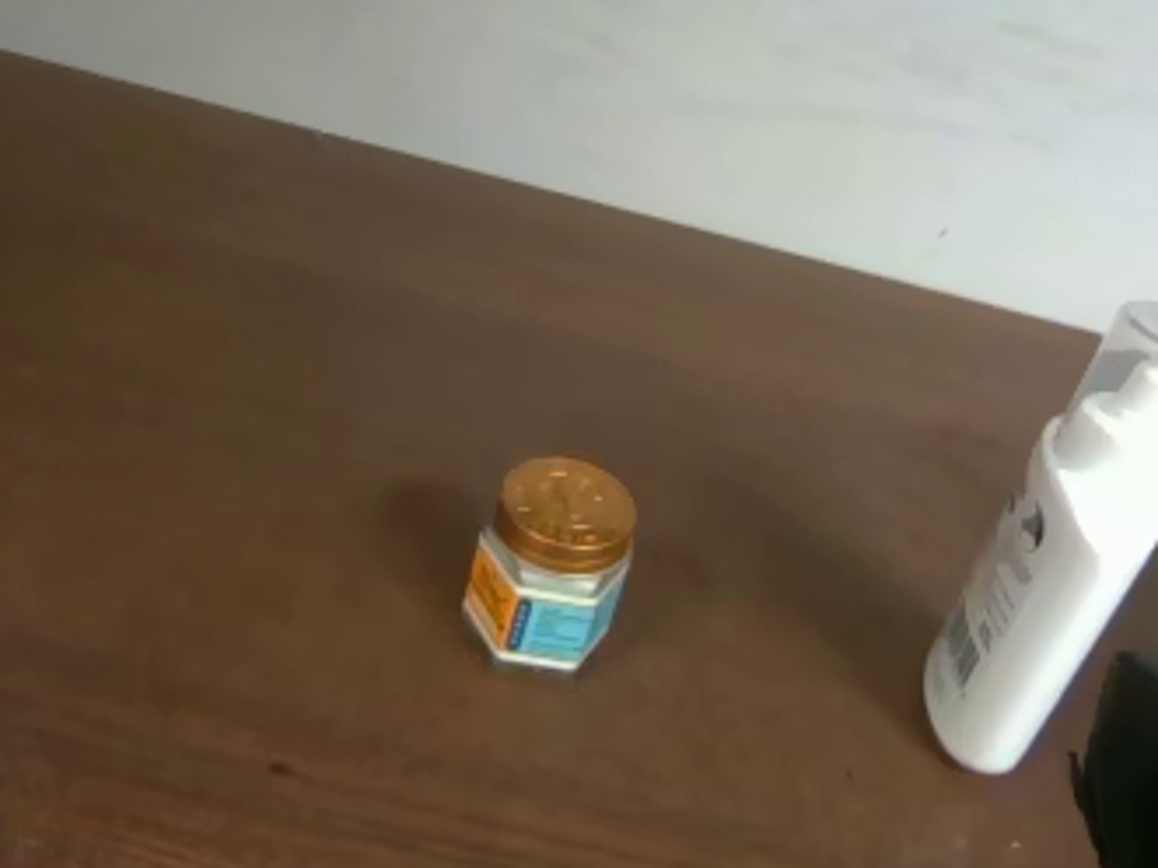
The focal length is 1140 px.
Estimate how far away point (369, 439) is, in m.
0.405
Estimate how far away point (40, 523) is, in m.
0.336
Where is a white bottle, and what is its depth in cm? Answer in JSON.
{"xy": [1079, 530], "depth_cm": 28.1}
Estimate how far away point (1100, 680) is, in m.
0.372
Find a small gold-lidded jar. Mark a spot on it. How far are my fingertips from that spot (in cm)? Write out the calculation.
Where the fingertips would meet: pixel (540, 720), depth ~ 9.5 cm
Small gold-lidded jar: pixel (551, 565), depth ~ 30.3 cm
Ahead = object depth - fingertip depth = 30.3 - 9.5 = 20.8 cm
Right of the fingertips ~ 0.1 cm
Down from the fingertips ~ 3.2 cm
Straight-line distance = sqrt(ahead**2 + right**2 + down**2) = sqrt(20.8**2 + 0.1**2 + 3.2**2) = 21.0 cm
